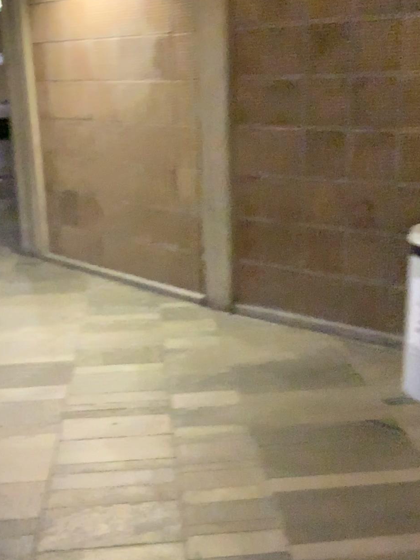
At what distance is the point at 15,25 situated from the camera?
4.95 meters

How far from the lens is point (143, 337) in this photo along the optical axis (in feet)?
13.0

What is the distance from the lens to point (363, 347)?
3.72 metres

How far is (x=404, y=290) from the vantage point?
3.42 metres

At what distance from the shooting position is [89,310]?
441cm

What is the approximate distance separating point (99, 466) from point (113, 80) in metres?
2.61

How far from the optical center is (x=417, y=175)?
3364 mm

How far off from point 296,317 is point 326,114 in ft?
3.64

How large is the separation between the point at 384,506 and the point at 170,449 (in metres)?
0.83

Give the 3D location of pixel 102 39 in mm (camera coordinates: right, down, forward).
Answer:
(-659, -1480, 4422)

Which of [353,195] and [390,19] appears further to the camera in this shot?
[353,195]

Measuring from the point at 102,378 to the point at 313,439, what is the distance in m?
1.11

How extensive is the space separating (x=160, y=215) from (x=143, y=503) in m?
2.27

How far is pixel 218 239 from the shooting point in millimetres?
4117

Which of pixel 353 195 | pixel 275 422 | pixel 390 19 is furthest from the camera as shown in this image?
pixel 353 195

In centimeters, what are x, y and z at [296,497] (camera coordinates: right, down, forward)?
(29, 73, 246)

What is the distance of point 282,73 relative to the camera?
3664 millimetres

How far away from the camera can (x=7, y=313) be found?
4.38 m

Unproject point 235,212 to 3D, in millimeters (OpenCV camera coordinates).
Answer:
(140, -378, 4020)

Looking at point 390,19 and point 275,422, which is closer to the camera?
point 275,422

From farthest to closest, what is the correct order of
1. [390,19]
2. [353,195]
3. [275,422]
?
[353,195] > [390,19] > [275,422]

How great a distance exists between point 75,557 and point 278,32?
2646 mm
